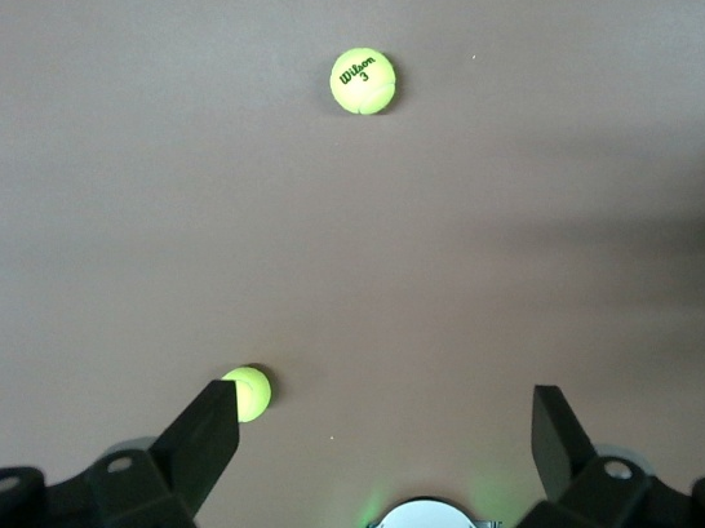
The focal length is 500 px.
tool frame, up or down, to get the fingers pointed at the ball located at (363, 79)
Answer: Go up.
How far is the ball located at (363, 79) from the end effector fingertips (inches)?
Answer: Around 16.1 inches to the ball located at (363, 79).
